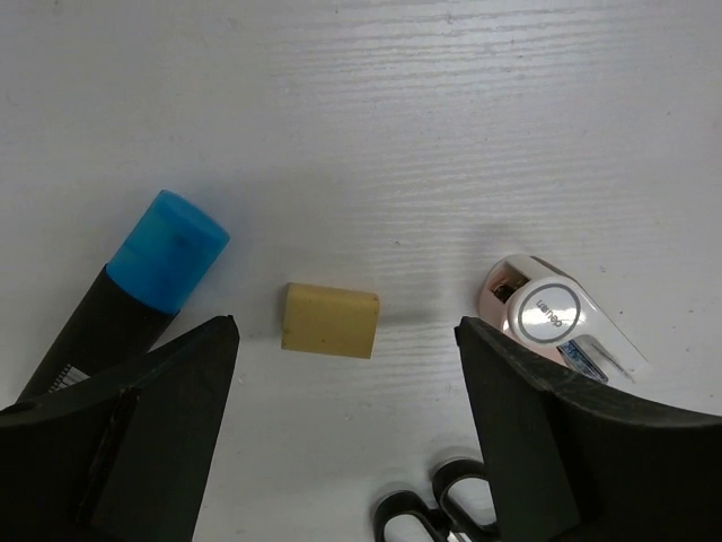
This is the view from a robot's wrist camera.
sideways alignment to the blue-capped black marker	left by 66 millimetres
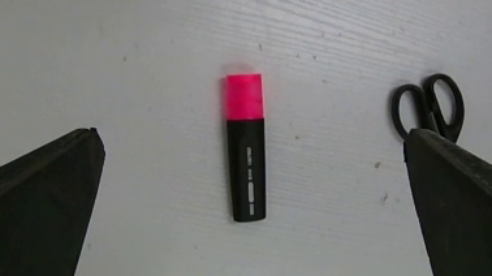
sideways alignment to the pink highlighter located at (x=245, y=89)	left by 13 millimetres
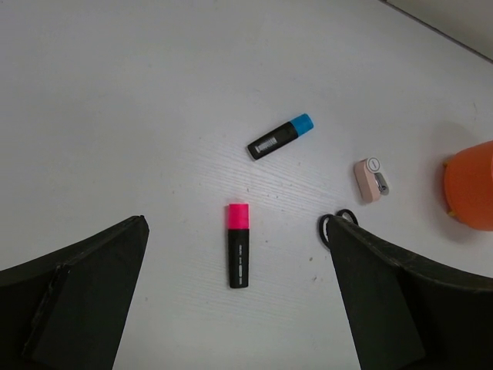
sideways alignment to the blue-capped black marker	right by 77 millimetres
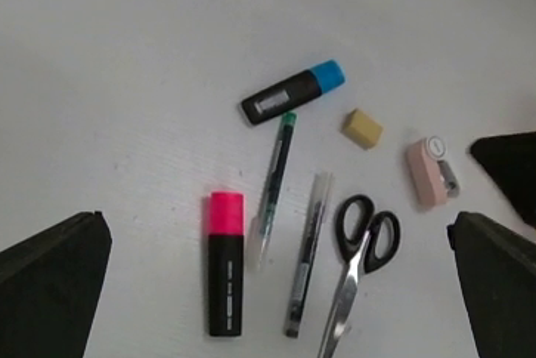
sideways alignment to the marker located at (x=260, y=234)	left by 26 millimetres
